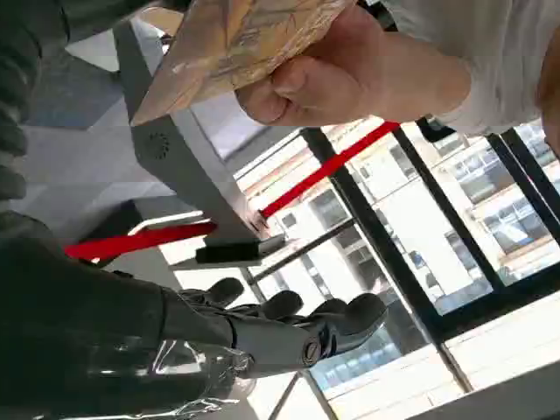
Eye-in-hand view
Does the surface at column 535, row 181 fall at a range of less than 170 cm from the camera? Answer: no
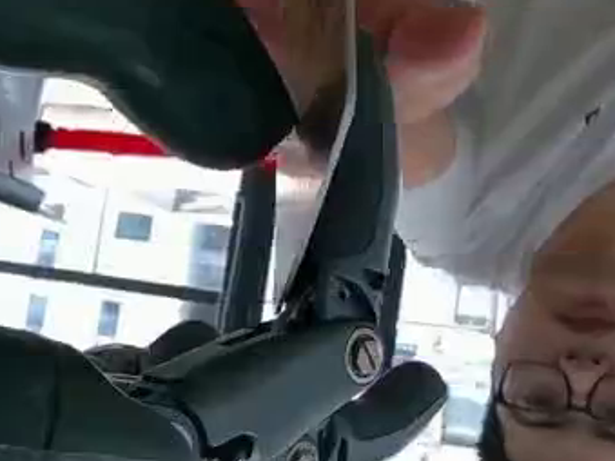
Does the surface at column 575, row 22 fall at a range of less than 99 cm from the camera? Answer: yes
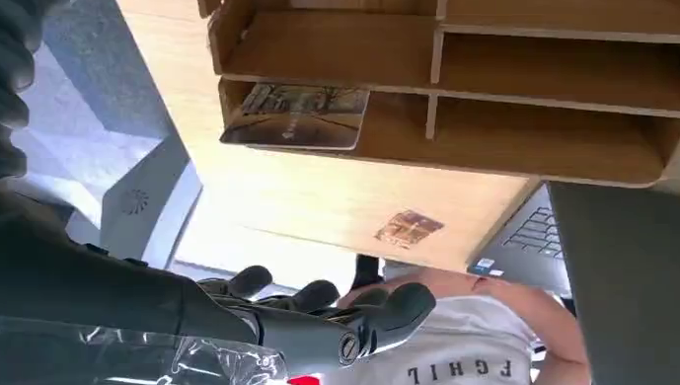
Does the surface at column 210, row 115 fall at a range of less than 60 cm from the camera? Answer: yes
